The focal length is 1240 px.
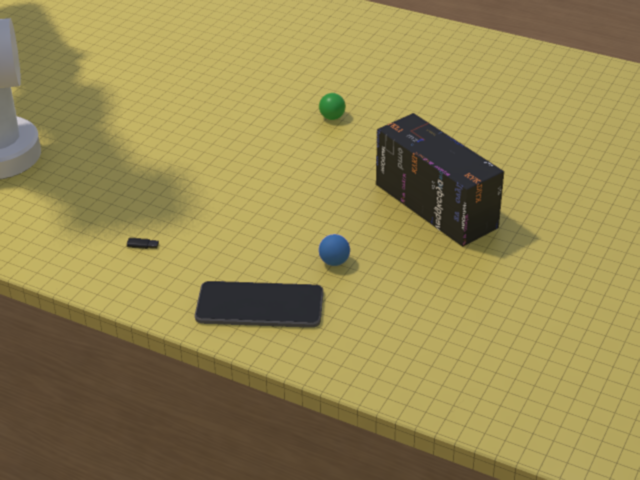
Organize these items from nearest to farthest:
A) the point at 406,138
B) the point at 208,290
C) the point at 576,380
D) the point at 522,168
the point at 576,380 < the point at 208,290 < the point at 406,138 < the point at 522,168

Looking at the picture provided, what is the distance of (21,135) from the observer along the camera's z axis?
5.696ft

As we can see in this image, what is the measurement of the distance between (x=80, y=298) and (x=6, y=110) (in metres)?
0.330

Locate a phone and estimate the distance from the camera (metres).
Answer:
(259, 304), 1.489 metres

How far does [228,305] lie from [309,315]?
0.099 m

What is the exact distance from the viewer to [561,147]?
1759 mm

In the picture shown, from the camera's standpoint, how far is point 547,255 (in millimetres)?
1569

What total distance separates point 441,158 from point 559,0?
2242 mm

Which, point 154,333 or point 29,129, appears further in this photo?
point 29,129

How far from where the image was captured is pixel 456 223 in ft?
5.162

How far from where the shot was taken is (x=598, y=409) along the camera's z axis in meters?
1.359

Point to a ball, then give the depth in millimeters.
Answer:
(334, 250), 1531 millimeters

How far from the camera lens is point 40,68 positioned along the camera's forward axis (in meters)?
1.949

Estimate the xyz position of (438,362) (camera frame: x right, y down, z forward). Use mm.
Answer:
(136, 140, 1419)

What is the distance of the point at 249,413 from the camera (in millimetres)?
2366

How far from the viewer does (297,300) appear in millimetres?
1494

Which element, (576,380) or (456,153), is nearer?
(576,380)

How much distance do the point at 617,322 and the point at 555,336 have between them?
0.263ft

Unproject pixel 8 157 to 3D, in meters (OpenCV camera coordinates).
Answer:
(-0.426, -0.113, 1.697)
